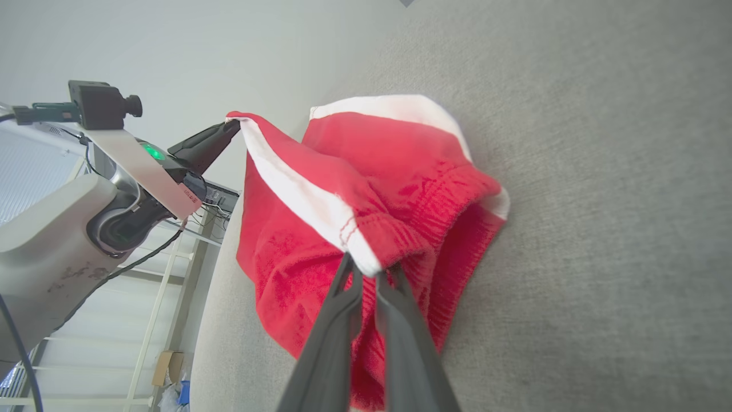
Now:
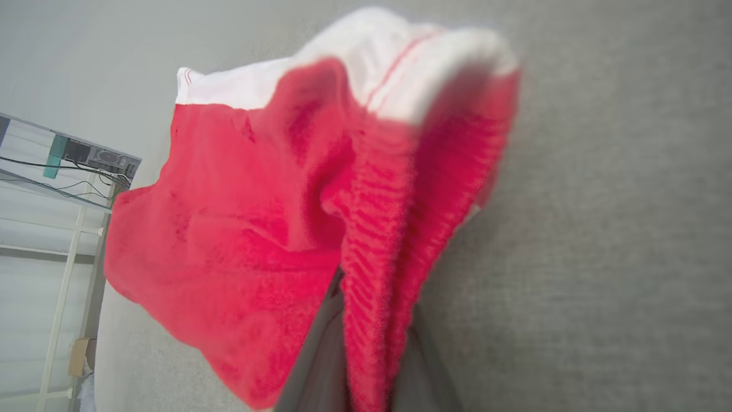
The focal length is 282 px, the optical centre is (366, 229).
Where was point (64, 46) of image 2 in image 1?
[187, 99]
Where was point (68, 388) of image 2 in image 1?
[150, 396]
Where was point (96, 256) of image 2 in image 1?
[185, 278]
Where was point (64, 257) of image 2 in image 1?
[160, 278]
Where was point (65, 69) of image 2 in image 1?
[185, 117]
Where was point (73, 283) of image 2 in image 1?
[164, 301]
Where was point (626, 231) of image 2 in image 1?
out of view
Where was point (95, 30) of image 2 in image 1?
[213, 85]
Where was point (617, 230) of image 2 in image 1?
out of view
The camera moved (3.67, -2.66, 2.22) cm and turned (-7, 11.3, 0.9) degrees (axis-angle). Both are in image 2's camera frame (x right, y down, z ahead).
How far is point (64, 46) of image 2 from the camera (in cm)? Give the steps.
Same point in image 1: (187, 99)
Lens distortion: too large to triangulate
Depth by eye ~ 57.7 cm
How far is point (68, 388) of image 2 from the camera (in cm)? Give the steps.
Same point in image 1: (150, 396)
Lens distortion: too large to triangulate
Depth by eye ~ 155.7 cm
